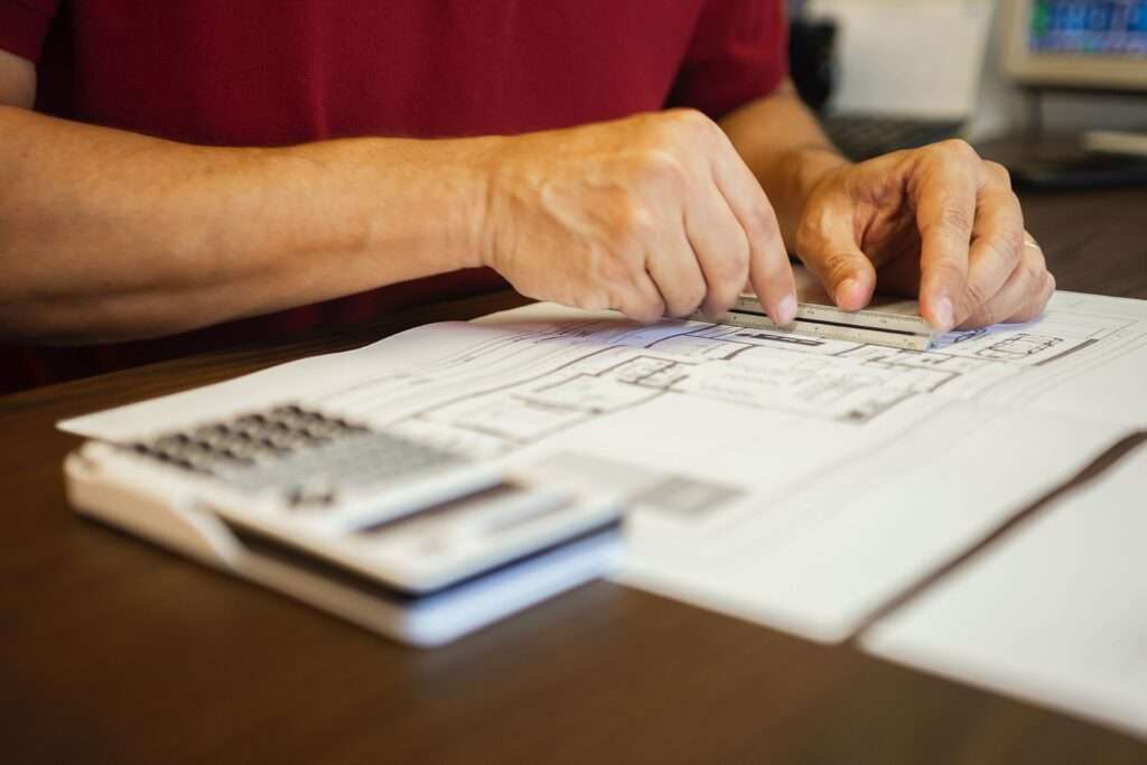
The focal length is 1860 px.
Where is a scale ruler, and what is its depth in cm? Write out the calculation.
Position in the image: (844, 323)
Edge pixels: (697, 316), (930, 329)
Apparent size = √((930 − 697)² + (329 − 316)²) = 233 px
Real size ≈ 10.5 cm
Depth = focal length × real size ÷ apparent size = 1860 × 10.5 ÷ 233 = 83.8 cm
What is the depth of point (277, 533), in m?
0.580
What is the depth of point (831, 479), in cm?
64.6
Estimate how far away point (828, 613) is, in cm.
57.4
